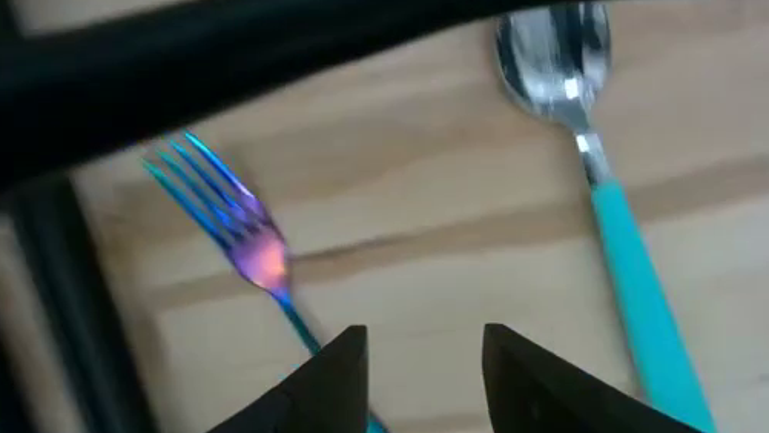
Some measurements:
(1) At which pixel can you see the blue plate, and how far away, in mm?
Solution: I can't tell, because I don't see any blue plate.
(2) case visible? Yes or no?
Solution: no
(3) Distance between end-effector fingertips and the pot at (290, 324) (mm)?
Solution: There isn't a pot in this view.
